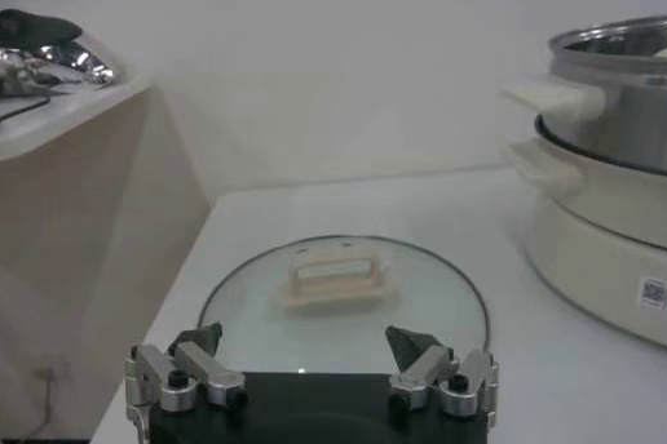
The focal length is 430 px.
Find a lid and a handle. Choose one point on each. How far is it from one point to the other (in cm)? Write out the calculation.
Lid: pixel (307, 303), depth: about 39.7 cm
Handle: pixel (544, 169), depth: about 35.1 cm
Gap in the image plane: about 22.9 cm
Depth gap = 39.7 - 35.1 = 4.6 cm
Straight-line distance = sqrt(gap in the image plane^2 + depth gap^2) = sqrt(22.9^2 + 4.6^2) = 23.4 cm
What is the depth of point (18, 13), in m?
0.57
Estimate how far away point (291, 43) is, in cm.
60.3
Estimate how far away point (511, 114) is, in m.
0.63
